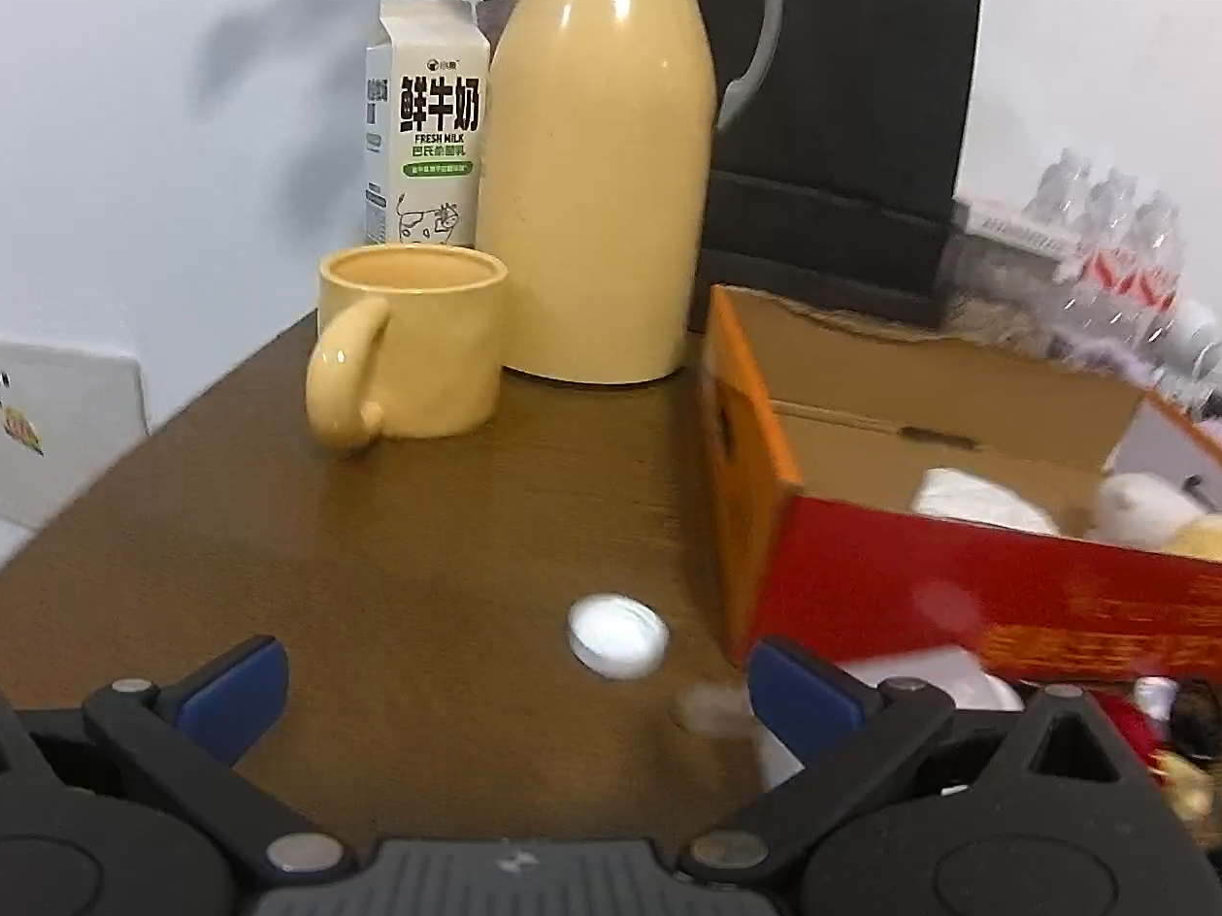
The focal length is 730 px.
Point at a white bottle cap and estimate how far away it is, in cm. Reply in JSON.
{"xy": [618, 636], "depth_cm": 23.2}
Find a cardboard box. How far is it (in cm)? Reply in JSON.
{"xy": [828, 416], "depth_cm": 41.3}
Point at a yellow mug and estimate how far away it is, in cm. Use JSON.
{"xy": [408, 355], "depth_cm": 33.4}
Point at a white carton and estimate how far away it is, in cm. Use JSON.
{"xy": [429, 57], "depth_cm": 44.0}
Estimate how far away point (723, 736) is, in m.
0.207
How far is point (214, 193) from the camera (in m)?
0.696
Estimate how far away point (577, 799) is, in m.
0.187
